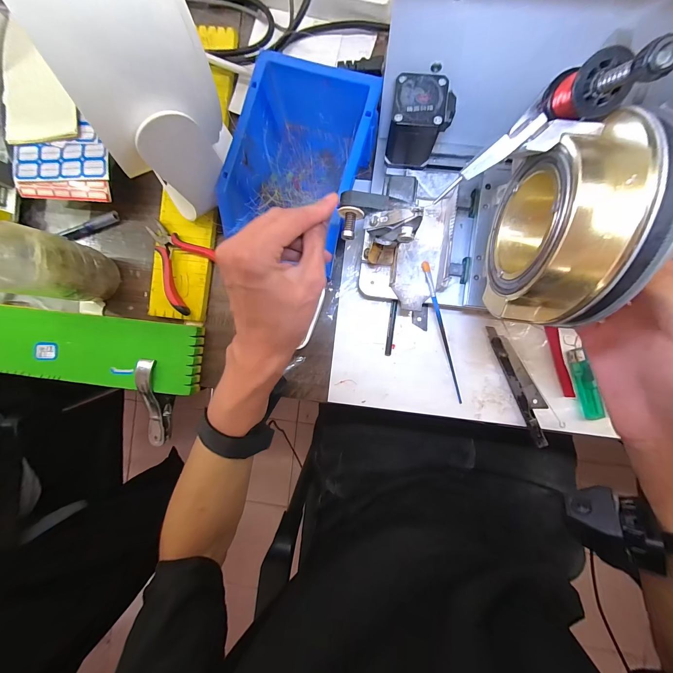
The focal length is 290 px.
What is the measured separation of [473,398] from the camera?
33.0 centimetres

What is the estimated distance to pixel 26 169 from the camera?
0.324 meters

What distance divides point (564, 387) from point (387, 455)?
0.247 m

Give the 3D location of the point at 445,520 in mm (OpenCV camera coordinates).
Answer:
(150, 253, 396)

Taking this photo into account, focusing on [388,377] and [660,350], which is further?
[388,377]

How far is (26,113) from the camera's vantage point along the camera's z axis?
348 millimetres

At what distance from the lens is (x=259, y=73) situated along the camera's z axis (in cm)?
26.8

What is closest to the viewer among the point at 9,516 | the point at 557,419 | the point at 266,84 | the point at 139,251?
the point at 266,84

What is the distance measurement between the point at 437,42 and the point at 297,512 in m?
0.560

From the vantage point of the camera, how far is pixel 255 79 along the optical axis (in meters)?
0.268

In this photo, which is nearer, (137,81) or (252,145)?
(137,81)

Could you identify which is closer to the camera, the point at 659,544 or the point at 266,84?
the point at 659,544

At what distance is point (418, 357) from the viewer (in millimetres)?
335

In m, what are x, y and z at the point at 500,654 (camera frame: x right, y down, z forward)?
(0.146, 0.284, 0.257)

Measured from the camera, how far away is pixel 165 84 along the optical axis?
0.651ft

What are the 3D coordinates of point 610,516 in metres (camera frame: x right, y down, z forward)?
(0.187, 0.122, 0.197)

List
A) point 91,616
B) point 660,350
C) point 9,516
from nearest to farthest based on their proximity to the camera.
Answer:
point 660,350 → point 9,516 → point 91,616

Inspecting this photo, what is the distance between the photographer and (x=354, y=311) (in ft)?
1.108

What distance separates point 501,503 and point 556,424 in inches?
6.33

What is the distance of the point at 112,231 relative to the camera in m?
0.364

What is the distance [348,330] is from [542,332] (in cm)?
21.9

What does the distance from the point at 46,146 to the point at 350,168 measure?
35.0 centimetres

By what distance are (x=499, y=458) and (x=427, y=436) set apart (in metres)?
0.104
